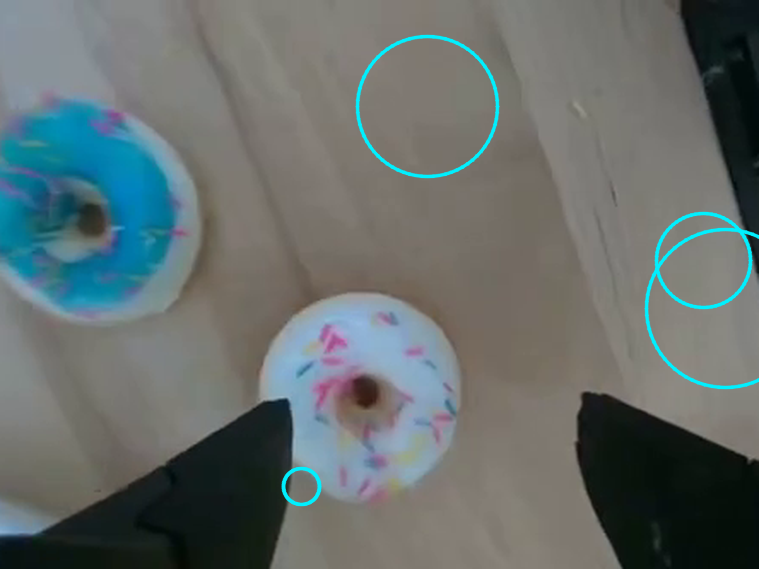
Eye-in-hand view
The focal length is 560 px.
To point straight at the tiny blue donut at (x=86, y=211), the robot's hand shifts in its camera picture up.
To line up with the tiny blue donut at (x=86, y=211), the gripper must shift left.
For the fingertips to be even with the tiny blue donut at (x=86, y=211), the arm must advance 32 mm.
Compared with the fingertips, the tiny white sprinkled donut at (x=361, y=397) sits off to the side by 14 mm to the left.
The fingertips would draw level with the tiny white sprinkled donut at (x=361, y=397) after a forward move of 22 mm.
